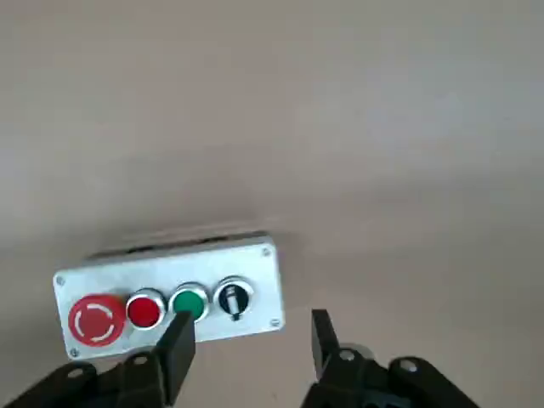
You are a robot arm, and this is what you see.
Prompt: Which side of the fingers is the green button seen at (188, 301) on, and how far over, in inches?
Response: left 2.2

Prompt: Is the gripper currently to the right of the large red button seen at (97, 314), so that it must move left?
Response: yes

Prompt: How far in front of the end effector tip, along its axis, is the green button seen at (188, 301), in inches?
Response: 3.4

Prompt: How far past the fingertips, in the pointing direction, is the large red button seen at (97, 314), in inches?
Response: 2.8

